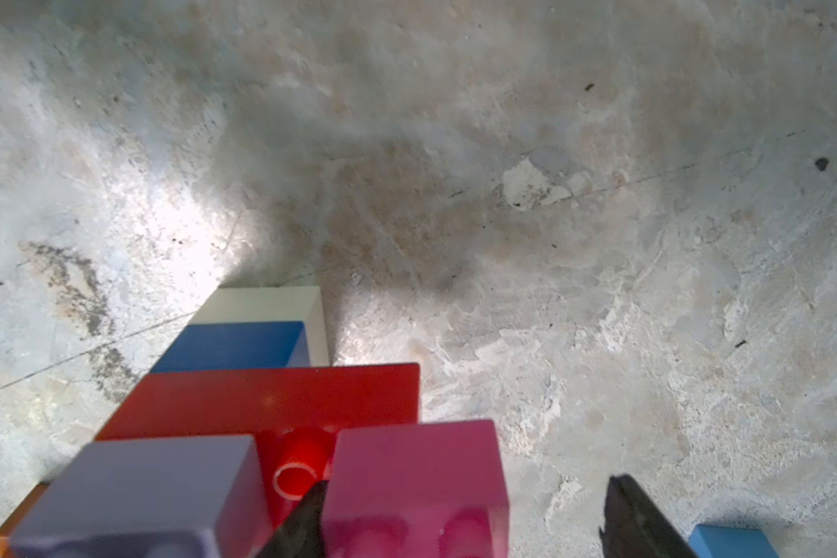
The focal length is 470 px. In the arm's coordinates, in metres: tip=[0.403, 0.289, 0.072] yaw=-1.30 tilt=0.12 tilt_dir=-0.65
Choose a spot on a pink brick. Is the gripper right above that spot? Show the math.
Pink brick: at (414, 503)
Going straight down, the gripper lands at: (466, 502)
Error right in the picture ≈ -0.010 m
Error up in the picture ≈ 0.014 m
Picture right, in the arm's axes = (cos(yaw), sin(yaw)) = (cos(-1.30), sin(-1.30)) = (0.267, -0.964)
Picture up, in the arm's axes = (-sin(yaw), cos(yaw)) = (0.964, 0.267)
Move = error right * picture right + error up * picture up = -0.010 * (0.267, -0.964) + 0.014 * (0.964, 0.267) = (0.011, 0.013) m
Goal = tip + move = (0.403, 0.289) + (0.011, 0.013) = (0.414, 0.302) m
Distance to move = sqrt(0.011^2 + 0.013^2) = 0.017 m
Lined up (within 0.02 m)? 0.017 < 0.02, so yes
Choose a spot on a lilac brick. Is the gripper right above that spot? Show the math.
Lilac brick: at (143, 494)
Going straight down, the gripper lands at: (466, 502)
Error right in the picture ≈ -0.058 m
Error up in the picture ≈ 0.011 m
Picture right, in the arm's axes = (cos(yaw), sin(yaw)) = (cos(-1.30), sin(-1.30)) = (0.267, -0.964)
Picture up, in the arm's axes = (-sin(yaw), cos(yaw)) = (0.964, 0.267)
Move = error right * picture right + error up * picture up = -0.058 * (0.267, -0.964) + 0.011 * (0.964, 0.267) = (-0.005, 0.059) m
Goal = tip + move = (0.403, 0.289) + (-0.005, 0.059) = (0.398, 0.348) m
Distance to move = sqrt((-0.005)^2 + 0.059^2) = 0.059 m
Lined up (within 0.02 m)? 0.059 >= 0.02, so no
